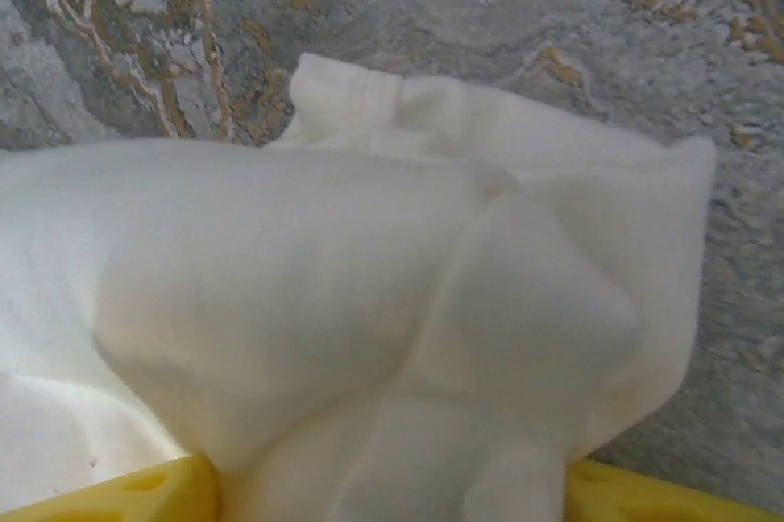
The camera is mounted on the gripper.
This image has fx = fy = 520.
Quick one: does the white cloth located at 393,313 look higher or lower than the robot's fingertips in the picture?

higher

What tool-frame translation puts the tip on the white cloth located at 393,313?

right 0.3 cm / up 3.6 cm / back 0.3 cm

